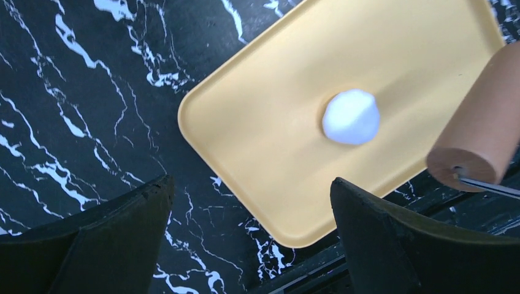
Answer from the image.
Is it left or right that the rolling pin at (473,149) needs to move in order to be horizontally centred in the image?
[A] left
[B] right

[A] left

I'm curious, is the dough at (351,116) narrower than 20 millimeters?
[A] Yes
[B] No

[B] No

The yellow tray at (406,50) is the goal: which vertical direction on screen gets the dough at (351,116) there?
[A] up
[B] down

[A] up

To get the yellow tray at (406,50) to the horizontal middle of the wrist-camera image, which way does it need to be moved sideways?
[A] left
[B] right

[A] left

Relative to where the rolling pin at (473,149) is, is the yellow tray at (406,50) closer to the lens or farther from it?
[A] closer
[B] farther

[B] farther

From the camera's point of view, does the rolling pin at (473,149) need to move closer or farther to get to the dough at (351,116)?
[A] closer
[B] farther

[B] farther

